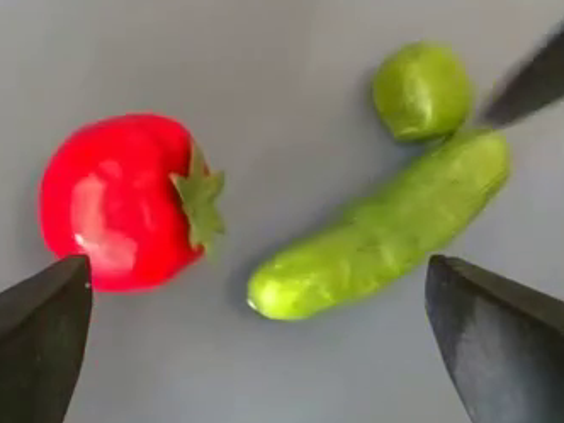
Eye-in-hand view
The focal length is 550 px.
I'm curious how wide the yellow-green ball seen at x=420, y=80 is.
Roughly 1.9 in
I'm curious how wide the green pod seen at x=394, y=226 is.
Roughly 1.5 in
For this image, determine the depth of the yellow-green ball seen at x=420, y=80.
Roughly 10.9 in
